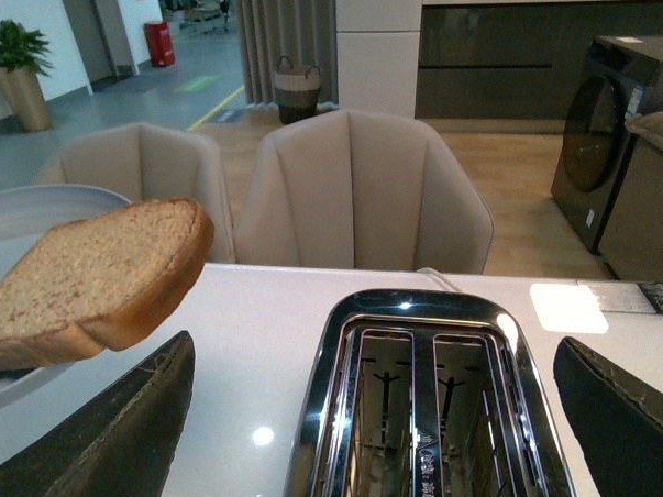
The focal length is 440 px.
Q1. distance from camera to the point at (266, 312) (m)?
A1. It's about 0.642 meters away.

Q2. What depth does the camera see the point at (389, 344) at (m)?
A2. Maybe 0.332 meters.

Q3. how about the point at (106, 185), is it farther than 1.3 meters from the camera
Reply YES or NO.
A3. NO.

